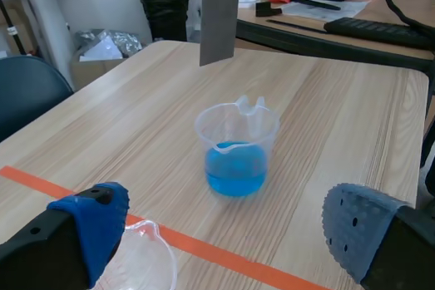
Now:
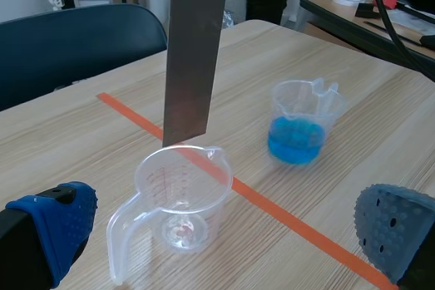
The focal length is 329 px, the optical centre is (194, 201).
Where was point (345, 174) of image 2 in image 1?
[300, 193]
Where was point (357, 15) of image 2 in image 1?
[257, 15]
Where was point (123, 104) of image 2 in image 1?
[32, 175]
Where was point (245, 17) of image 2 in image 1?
[152, 37]
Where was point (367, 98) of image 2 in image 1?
[294, 99]
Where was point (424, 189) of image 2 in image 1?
[384, 185]
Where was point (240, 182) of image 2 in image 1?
[188, 237]
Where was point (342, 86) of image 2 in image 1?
[266, 91]
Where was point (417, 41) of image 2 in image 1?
[322, 29]
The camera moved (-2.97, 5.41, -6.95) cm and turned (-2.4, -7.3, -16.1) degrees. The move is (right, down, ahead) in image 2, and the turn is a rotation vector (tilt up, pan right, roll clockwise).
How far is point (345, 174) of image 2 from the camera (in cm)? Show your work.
Same point in image 1: (300, 193)
Lens distortion: small
With the camera's turn undone = (300, 193) rotated by (2.4, 7.3, 16.1) degrees = (348, 216)
Shift in y = 216 - 174 = 42 px
Pixels from centre = 216 - 201 = 15 px
Depth = (focal length · move down - pixels from centre · move ahead) / shift = (329 · 5.41 - 15 · (-6.95)) / 42 = (1779.89 - (-104.25)) / 42 = 1884.14 / 42 = 44.9 cm
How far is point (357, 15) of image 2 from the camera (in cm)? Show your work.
Same point in image 1: (257, 15)
Lens distortion: small
With the camera's turn undone = (257, 15) rotated by (2.4, 7.3, 16.1) degrees = (359, 21)
Shift in y = 21 - 15 = 6 px, too small to triangulate
Depth ≈ 85.3 cm
